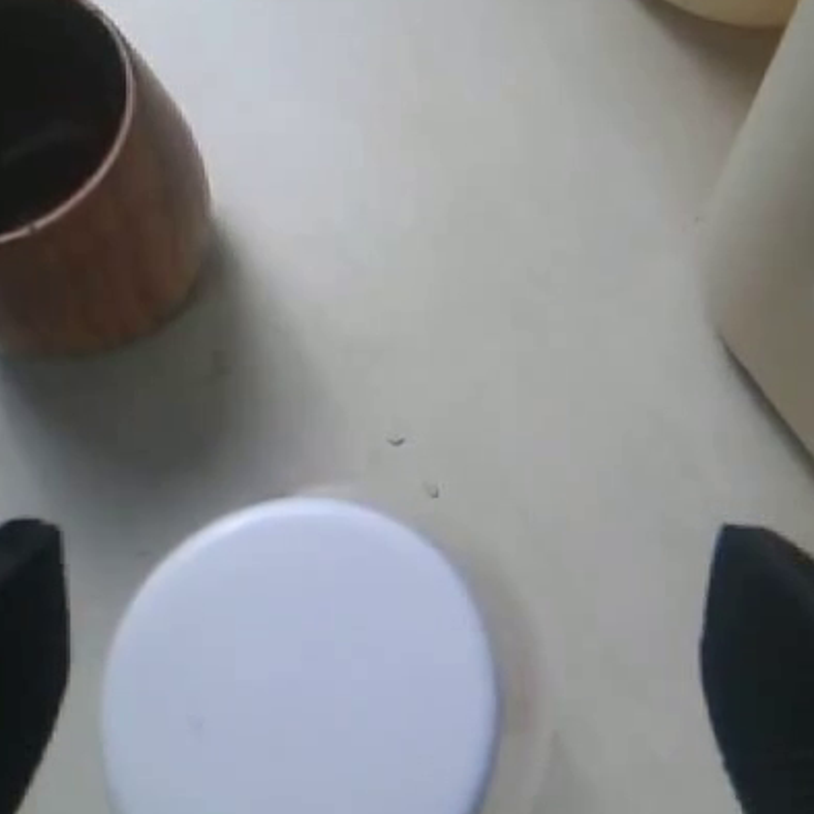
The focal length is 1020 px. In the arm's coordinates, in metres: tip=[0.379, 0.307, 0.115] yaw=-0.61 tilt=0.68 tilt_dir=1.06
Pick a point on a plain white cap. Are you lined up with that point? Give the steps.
Plain white cap: at (298, 680)
Going straight down, the gripper lands at: (393, 593)
Error right in the image ≈ -0.008 m
Error up in the image ≈ -0.009 m
Image right, in the arm's axes = (cos(yaw), sin(yaw)) = (cos(-0.61), sin(-0.61)) = (0.820, -0.573)
Image up, in the arm's axes = (-sin(yaw), cos(yaw)) = (0.573, 0.820)
Move = error right × image right + error up × image up = -0.008 × (0.820, -0.573) + (-0.009) × (0.573, 0.820) = (-0.012, -0.003) m
New position = tip + move = (0.379, 0.307) + (-0.012, -0.003) = (0.367, 0.304) m
Length of the move = √((-0.012)² + (-0.003)²) = 0.012 m
Lined up (within 0.02 m)? 0.012 < 0.02, so yes
